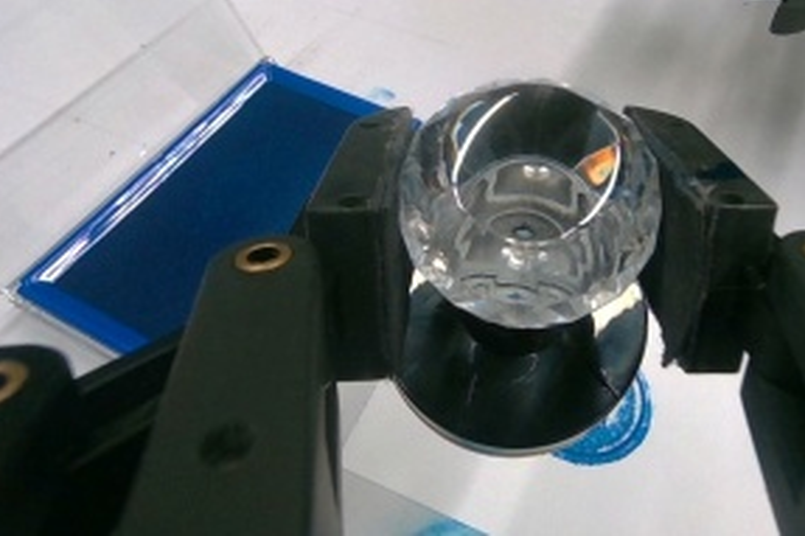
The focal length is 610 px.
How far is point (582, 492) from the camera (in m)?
0.186
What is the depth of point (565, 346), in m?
0.107
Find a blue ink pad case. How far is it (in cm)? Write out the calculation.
Position in the image: (220, 192)
Edge pixels: (74, 326), (337, 90)
Span in pixels = √((337 − 74)² + (326 − 90)²) = 353 px
Actual span ≈ 13.3 cm
Distance = focal length × actual span ÷ span in pixels = 610 × 13.3 ÷ 353 = 23.0 cm
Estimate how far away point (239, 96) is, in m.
0.262
